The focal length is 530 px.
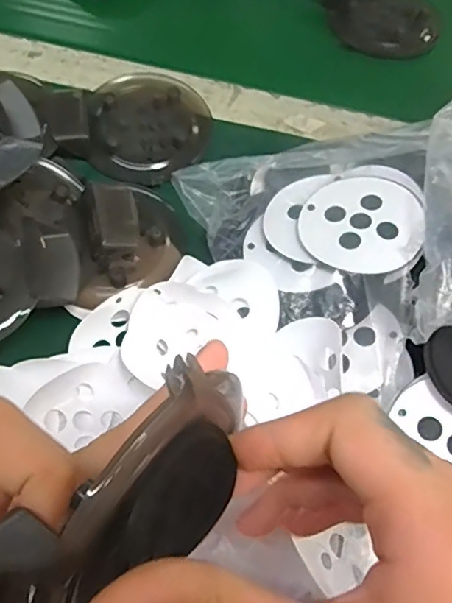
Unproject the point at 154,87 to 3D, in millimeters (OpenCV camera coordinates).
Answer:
(-49, -143, 361)

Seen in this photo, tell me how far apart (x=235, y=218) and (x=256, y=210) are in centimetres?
1.5

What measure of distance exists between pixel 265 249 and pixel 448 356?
104mm

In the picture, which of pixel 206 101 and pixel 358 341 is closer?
pixel 358 341

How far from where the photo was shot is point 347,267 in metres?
0.27

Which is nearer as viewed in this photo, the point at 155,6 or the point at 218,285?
the point at 218,285

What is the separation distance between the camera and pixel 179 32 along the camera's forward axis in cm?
84.9

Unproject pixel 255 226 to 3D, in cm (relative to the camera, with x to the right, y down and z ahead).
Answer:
(1.5, -4.1, 29.8)

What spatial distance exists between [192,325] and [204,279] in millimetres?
29

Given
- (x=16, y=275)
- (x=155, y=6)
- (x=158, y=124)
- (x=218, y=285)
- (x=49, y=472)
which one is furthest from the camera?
(x=155, y=6)

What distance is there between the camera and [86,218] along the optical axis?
302 mm

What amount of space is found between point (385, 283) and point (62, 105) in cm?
22.6

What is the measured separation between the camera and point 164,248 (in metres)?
0.32

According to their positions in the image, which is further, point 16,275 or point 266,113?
point 266,113

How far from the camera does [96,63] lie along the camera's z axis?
0.39 m

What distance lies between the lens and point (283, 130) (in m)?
0.38

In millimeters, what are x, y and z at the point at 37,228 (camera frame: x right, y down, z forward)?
(-97, -37, 267)

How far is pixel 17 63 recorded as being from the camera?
37.7cm

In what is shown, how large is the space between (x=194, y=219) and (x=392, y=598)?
0.26 m

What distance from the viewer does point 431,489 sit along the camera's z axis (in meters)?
0.12

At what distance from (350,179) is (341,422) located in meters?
0.19

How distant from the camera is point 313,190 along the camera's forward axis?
0.978ft

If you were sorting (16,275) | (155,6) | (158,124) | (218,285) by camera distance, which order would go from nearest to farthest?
(16,275)
(218,285)
(158,124)
(155,6)
